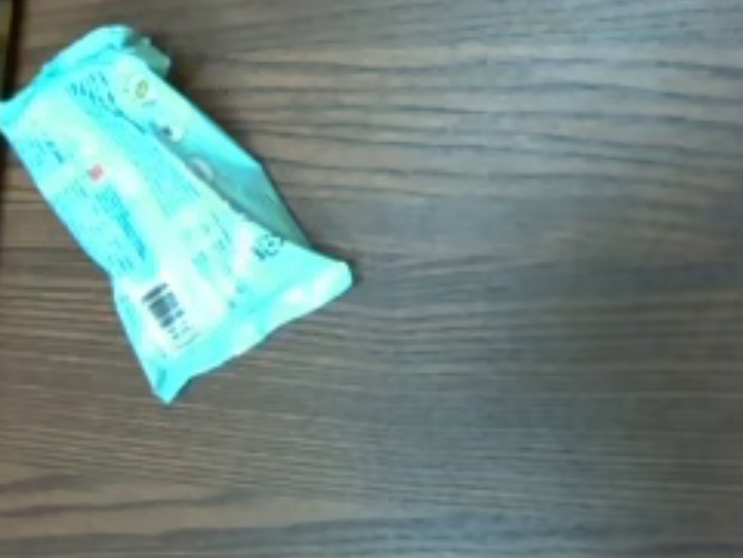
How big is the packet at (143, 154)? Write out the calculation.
Actual span ≈ 12.5 cm
Opposite edges: (76, 45), (259, 341)
Apparent span = sqrt((259 - 76)^2 + (341 - 45)^2) = 348 px
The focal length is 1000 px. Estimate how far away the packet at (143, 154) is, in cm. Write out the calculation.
Depth = focal length * actual span / apparent span = 1000 * 12.5 / 348 = 35.9 cm
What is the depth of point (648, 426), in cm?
33.3
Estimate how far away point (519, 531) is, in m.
0.347
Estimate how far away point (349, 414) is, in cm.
36.4
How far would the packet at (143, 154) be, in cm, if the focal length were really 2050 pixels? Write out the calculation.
Depth = focal length * actual span / apparent span = 2050 * 12.5 / 348 = 73.6 cm
